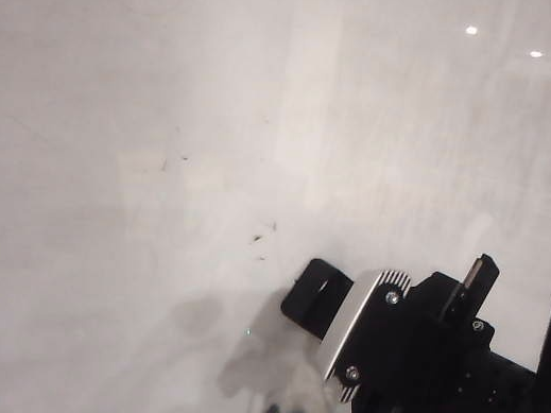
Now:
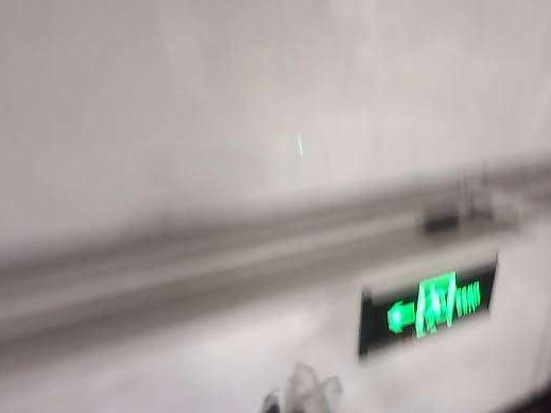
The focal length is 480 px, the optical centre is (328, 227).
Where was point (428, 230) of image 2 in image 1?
out of view
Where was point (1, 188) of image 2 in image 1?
out of view
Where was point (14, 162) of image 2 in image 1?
out of view
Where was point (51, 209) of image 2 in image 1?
out of view
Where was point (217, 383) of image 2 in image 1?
out of view
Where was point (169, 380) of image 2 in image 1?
out of view
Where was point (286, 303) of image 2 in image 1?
out of view
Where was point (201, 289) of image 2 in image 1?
out of view
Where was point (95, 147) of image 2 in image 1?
out of view
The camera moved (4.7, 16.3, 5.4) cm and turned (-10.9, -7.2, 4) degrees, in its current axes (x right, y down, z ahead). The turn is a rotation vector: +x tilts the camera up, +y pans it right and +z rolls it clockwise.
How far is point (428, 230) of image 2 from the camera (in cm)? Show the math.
In image 1: out of view, so can't triangulate
Estimated depth ≈ 46.0 cm
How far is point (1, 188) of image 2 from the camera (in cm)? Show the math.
In image 1: out of view, so can't triangulate
Estimated depth ≈ 28.4 cm
